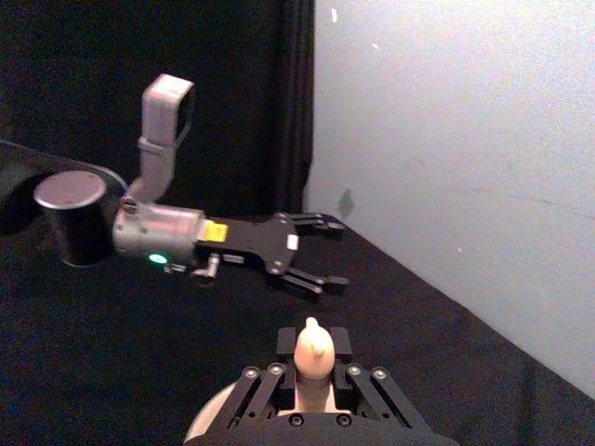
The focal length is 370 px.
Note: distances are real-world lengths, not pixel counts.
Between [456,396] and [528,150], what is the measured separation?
289 mm

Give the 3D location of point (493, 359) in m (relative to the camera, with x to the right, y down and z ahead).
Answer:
(0.228, 0.156, 0.417)

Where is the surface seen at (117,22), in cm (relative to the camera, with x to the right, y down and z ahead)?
(-37.8, -42.8, 77.2)

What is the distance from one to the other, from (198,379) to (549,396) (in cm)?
35.7

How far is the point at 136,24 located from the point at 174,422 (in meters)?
0.801

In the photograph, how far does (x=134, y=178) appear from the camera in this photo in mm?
883

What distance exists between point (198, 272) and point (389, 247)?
446 mm

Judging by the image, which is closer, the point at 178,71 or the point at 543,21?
the point at 543,21

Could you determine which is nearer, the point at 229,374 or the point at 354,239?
the point at 229,374

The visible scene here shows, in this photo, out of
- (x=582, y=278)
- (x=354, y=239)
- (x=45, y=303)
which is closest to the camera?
(x=582, y=278)

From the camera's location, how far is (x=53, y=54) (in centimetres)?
74.7

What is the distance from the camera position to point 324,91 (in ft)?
2.939

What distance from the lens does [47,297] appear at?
487 mm

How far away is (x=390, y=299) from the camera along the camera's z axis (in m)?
0.534

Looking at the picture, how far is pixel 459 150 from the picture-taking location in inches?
20.46

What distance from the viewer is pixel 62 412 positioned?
0.322 meters

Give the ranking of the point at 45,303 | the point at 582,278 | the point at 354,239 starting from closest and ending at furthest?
the point at 582,278, the point at 45,303, the point at 354,239

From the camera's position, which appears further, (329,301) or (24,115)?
(24,115)

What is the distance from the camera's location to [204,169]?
37.36 inches

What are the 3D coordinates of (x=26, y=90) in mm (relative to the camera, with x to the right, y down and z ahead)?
(-555, -275, 749)

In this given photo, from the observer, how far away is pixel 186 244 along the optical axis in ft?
1.149

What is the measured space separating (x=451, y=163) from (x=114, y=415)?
51.5cm

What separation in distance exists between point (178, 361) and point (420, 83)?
533 millimetres
